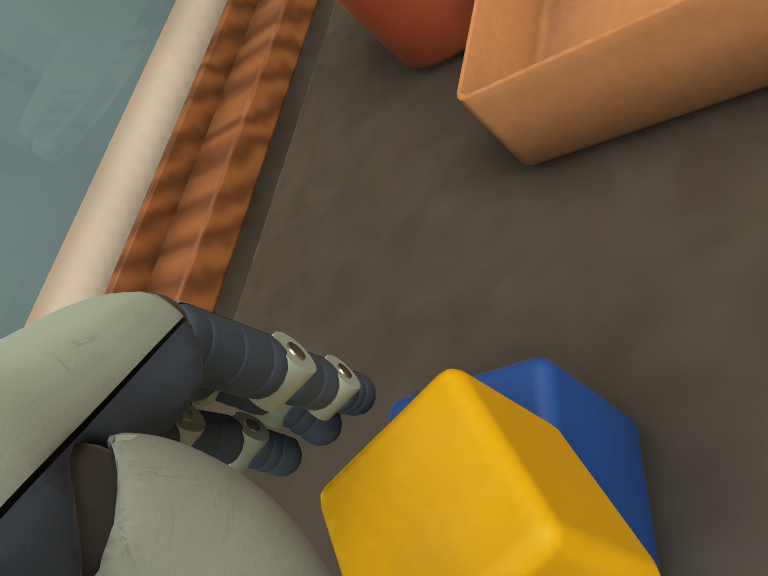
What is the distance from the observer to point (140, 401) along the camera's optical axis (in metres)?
0.091

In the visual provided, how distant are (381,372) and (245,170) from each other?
371 mm

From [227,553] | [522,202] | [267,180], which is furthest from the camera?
[267,180]

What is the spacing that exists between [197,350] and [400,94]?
376mm

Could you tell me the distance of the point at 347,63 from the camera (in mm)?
536

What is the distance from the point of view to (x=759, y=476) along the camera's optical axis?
0.668ft

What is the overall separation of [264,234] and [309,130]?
9.4 centimetres

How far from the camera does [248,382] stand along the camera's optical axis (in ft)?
0.451

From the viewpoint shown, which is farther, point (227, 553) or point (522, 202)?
point (522, 202)

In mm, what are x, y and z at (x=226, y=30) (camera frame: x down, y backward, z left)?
(-290, -753, 177)

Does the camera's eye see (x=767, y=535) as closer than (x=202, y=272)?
Yes

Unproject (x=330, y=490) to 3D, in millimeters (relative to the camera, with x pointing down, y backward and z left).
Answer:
(49, -160, 13)

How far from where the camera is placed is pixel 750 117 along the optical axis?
26.1cm

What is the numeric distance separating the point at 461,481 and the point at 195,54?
72.5 cm

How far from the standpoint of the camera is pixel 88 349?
90mm

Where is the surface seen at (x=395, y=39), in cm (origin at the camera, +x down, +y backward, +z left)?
(-15.8, -42.5, -0.7)

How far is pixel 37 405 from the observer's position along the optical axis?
0.245 feet

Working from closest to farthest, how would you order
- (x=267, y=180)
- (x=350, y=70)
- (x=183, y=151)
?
1. (x=350, y=70)
2. (x=183, y=151)
3. (x=267, y=180)

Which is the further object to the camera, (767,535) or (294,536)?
(767,535)

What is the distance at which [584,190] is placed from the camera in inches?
11.95

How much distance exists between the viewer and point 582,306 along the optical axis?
27.6cm

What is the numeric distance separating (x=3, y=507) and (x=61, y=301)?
59.8 cm

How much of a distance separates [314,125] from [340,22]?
119mm
